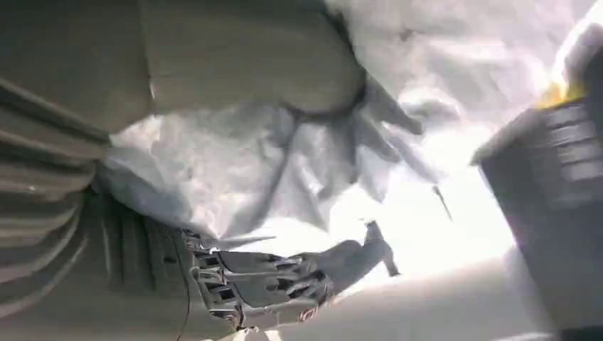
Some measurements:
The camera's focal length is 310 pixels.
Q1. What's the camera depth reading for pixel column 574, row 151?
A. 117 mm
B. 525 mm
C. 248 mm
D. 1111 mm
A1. C. 248 mm

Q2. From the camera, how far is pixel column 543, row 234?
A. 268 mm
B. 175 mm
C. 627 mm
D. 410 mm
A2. A. 268 mm

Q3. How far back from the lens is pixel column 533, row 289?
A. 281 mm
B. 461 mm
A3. A. 281 mm

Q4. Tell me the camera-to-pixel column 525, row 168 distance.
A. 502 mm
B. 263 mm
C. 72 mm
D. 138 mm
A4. B. 263 mm

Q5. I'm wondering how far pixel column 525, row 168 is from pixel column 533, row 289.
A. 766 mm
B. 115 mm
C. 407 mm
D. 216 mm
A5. B. 115 mm

